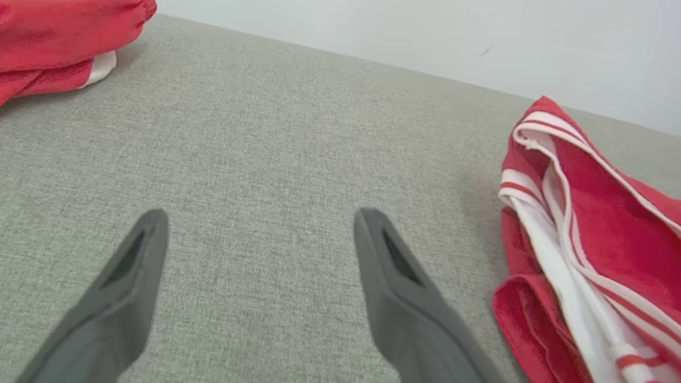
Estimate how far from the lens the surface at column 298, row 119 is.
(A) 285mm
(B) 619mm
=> A
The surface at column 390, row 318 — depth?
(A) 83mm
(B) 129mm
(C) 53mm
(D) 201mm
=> A
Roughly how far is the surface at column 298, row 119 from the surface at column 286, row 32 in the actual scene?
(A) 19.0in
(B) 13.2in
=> B
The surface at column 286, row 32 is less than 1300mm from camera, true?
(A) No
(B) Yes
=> B
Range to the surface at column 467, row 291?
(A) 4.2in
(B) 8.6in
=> B
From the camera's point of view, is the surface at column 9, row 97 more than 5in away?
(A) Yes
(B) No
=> A
